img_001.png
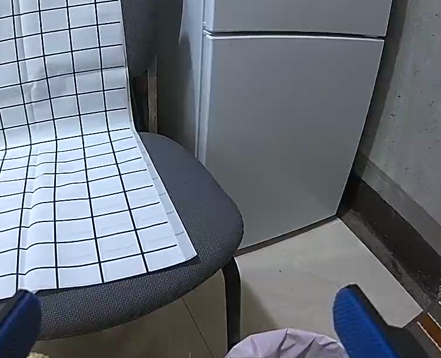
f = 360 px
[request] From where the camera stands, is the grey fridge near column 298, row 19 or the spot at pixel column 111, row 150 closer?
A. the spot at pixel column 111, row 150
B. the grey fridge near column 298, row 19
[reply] A. the spot at pixel column 111, row 150
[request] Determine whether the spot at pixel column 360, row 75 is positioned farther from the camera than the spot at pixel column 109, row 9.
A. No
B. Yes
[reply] B. Yes
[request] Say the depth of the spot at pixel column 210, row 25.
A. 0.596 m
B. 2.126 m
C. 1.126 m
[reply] A. 0.596 m
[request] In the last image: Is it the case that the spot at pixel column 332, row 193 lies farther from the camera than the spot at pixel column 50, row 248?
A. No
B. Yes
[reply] B. Yes
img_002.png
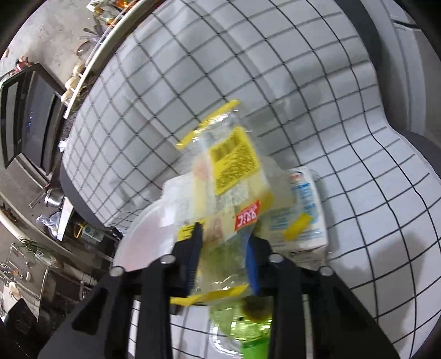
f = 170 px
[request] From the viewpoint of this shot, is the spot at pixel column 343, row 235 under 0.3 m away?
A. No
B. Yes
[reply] B. Yes
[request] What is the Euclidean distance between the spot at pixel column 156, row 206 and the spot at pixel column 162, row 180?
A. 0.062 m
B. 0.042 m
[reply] A. 0.062 m
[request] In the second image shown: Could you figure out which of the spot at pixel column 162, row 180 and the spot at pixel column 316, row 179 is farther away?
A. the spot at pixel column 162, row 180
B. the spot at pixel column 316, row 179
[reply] A. the spot at pixel column 162, row 180
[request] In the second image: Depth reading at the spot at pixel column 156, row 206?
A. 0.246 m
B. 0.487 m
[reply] A. 0.246 m
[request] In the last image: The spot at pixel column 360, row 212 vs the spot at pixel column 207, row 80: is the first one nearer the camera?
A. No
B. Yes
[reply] B. Yes
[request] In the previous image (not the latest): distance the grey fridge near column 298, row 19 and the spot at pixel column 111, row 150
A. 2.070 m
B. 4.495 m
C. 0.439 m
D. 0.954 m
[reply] C. 0.439 m
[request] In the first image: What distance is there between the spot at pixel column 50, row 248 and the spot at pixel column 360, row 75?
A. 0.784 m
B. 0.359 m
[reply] A. 0.784 m
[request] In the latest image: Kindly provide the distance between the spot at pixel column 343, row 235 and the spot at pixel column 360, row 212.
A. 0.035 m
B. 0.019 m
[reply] A. 0.035 m
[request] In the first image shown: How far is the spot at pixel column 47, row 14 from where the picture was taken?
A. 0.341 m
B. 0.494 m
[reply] B. 0.494 m
